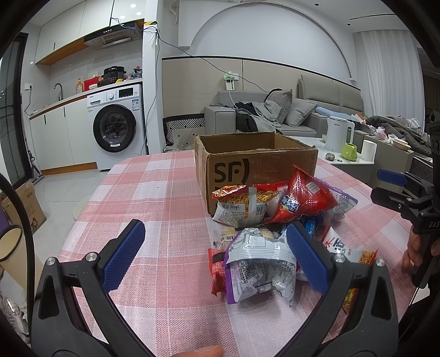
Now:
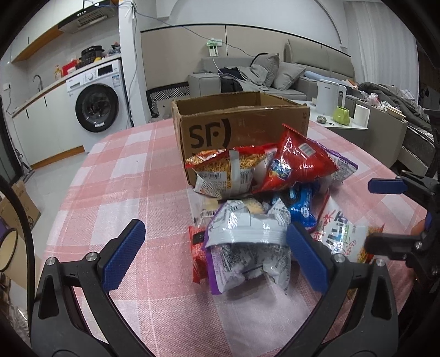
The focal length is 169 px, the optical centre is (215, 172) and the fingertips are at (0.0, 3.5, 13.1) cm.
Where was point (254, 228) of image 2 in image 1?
[267, 248]
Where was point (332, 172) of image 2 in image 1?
[333, 206]
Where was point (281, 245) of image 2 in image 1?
[288, 262]
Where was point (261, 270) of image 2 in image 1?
[270, 286]
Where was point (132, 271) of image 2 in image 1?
[152, 283]
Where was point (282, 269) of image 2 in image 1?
[288, 283]
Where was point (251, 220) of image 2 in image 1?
[265, 242]
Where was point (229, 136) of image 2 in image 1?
[247, 174]
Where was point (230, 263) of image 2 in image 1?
[247, 276]
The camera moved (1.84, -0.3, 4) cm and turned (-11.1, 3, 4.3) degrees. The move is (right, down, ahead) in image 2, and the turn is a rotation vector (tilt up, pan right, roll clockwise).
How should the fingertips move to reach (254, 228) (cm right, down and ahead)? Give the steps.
Same point in image 1: (267, 248)
Lens distortion: too large to triangulate
Depth ≈ 13.4 cm
Right of the camera ≈ 3.2 cm
Down from the camera ≈ 4.6 cm
From the fingertips = (right, down, depth) − fingertips = (3.2, 4.6, 13.4) − (0.0, 3.5, 13.1) = (3.2, 1.1, 0.3) cm
Between the fingers? maybe
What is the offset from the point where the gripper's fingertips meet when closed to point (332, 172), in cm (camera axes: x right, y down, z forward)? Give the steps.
Same point in image 1: (333, 206)
Lens distortion: too large to triangulate
Depth ≈ 19.0 cm
Right of the camera ≈ 15.8 cm
Down from the camera ≈ -0.1 cm
From the fingertips = (right, down, depth) − fingertips = (15.8, -0.1, 19.0) − (0.0, 3.5, 13.1) = (15.8, -3.6, 5.9) cm
Between the fingers? no
